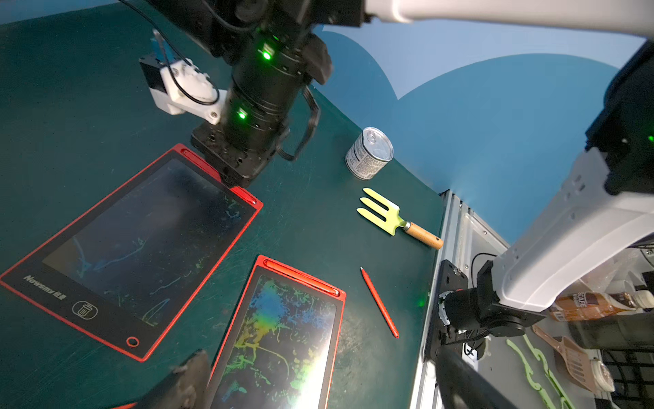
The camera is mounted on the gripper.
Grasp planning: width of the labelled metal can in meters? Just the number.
0.093
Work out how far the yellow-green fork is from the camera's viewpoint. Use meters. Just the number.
0.446
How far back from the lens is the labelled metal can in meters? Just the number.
0.410
